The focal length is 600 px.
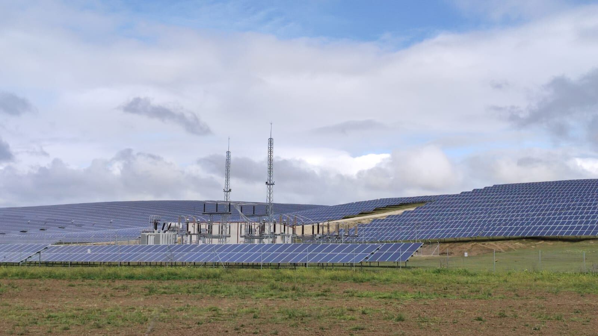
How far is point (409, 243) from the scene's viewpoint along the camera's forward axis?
49.4 metres

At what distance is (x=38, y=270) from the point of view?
46.6 m

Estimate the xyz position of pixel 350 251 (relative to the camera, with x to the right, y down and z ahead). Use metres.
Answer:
(4.25, 6.88, 49.44)

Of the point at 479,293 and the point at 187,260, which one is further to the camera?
the point at 187,260

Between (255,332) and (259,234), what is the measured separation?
147ft

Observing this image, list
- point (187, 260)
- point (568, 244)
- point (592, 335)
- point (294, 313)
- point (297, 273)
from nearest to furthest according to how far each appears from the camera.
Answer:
point (592, 335), point (294, 313), point (297, 273), point (187, 260), point (568, 244)

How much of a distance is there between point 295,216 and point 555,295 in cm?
3970

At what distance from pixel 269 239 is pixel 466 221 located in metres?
27.1

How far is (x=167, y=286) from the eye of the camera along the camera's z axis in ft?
115

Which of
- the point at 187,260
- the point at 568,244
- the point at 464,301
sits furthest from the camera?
the point at 568,244

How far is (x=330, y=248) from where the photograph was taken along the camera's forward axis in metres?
51.2

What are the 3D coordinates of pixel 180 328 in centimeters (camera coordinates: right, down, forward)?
(-405, 550, 2047)

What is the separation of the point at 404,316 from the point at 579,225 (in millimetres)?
53235

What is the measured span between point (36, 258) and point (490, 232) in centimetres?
4898

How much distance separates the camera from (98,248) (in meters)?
58.8

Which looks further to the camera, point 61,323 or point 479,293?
point 479,293

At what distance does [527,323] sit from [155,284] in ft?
76.1

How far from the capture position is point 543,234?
6712cm

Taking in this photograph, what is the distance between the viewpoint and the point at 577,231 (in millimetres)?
66000

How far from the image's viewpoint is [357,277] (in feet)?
128

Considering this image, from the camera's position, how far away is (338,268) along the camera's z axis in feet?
161

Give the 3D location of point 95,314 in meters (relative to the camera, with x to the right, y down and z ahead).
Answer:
(-7.94, 5.73, 23.27)

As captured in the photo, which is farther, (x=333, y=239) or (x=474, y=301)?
(x=333, y=239)
